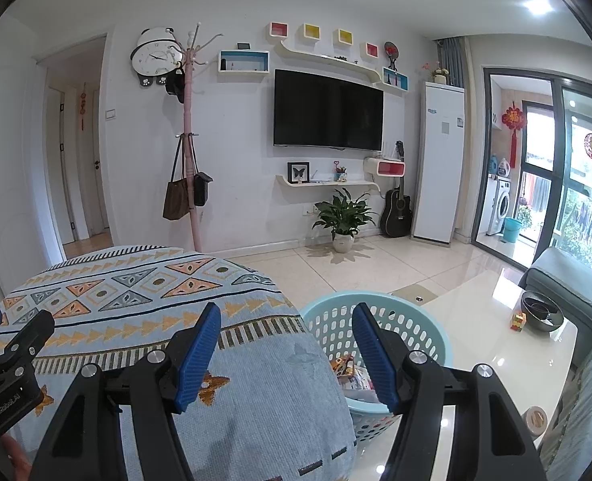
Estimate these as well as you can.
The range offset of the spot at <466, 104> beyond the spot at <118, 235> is thirty-one centimetres.
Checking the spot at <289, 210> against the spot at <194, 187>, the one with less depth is the spot at <194, 187>.
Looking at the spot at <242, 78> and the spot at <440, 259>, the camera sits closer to the spot at <242, 78>.
